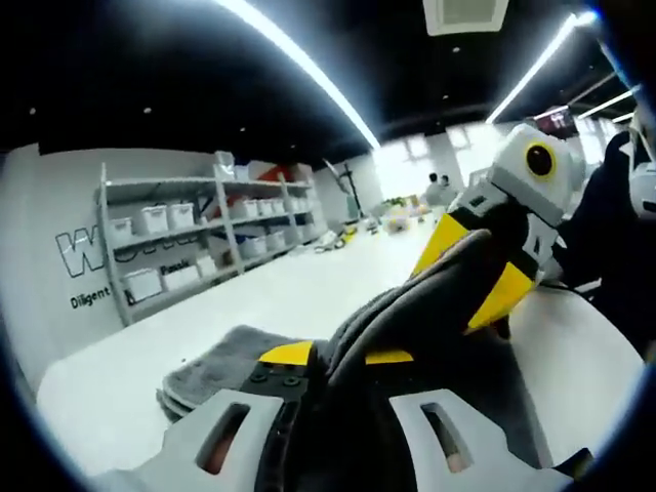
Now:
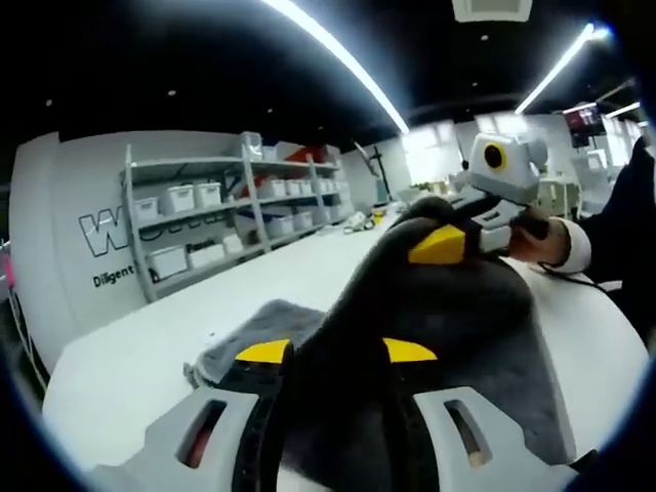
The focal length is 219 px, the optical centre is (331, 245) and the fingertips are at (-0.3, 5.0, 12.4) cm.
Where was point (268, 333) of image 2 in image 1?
[233, 359]
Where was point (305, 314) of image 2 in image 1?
[271, 339]
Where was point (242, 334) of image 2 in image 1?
[207, 360]
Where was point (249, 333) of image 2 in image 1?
[214, 359]
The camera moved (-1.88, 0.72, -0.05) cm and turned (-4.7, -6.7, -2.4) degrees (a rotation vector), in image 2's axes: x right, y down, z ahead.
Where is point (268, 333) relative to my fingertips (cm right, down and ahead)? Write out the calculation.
Same point in image 1: (233, 359)
Lens distortion: too large to triangulate
Depth by eye ~ 23.6 cm
Right of the camera ~ -7.5 cm
Down from the camera ~ 10.4 cm
Offset = (right, down, depth) - fingertips = (-7.5, 10.4, 23.6) - (-0.3, 5.0, 12.4) = (-7.2, 5.4, 11.2) cm
Would closing now pinch that exact spot? no
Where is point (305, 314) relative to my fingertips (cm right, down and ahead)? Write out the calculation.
Same point in image 1: (271, 339)
Lens distortion: too large to triangulate
Depth by eye ~ 26.7 cm
Right of the camera ~ -3.3 cm
Down from the camera ~ 8.7 cm
Offset = (right, down, depth) - fingertips = (-3.3, 8.7, 26.7) - (-0.3, 5.0, 12.4) = (-3.0, 3.7, 14.3) cm
Would closing now pinch that exact spot? no
